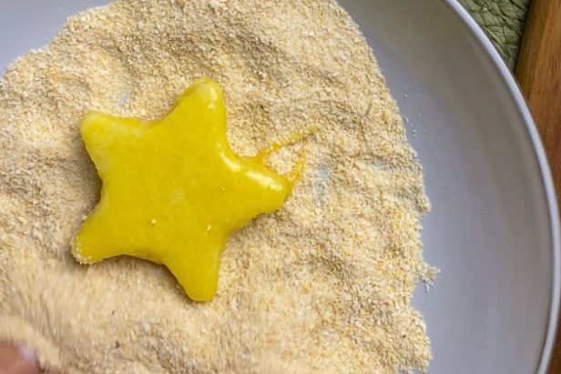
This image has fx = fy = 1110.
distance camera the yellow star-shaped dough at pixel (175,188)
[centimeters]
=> 34.2
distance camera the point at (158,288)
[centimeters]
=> 35.1
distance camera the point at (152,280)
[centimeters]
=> 35.2
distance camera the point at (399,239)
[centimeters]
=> 36.0
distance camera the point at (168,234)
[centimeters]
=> 34.3
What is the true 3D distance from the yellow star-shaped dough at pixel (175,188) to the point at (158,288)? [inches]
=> 1.3
